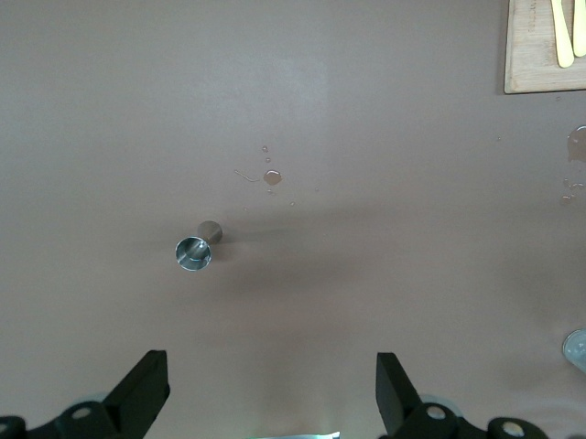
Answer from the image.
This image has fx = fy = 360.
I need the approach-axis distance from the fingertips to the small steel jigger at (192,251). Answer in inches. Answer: 13.0
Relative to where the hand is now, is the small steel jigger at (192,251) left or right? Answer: left
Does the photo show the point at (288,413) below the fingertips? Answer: yes
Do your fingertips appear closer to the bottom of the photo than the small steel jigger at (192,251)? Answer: yes
